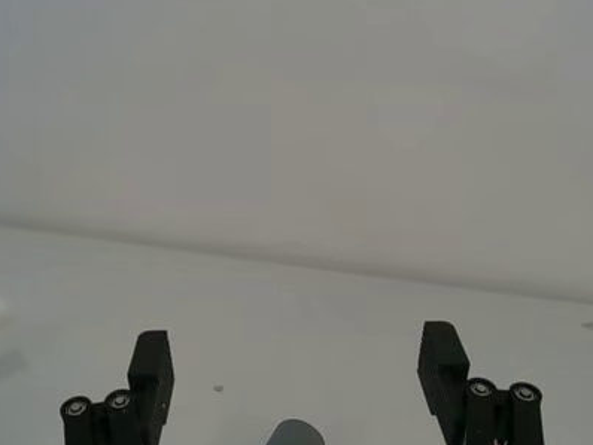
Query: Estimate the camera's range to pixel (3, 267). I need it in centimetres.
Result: 46.9 cm
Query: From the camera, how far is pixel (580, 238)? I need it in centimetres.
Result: 39.9 cm
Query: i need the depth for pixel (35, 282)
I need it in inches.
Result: 17.7 in
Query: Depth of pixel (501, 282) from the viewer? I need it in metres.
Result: 0.427 m
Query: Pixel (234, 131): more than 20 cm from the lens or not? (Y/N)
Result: Y
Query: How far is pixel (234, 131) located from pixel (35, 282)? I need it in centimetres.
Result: 19.6 cm
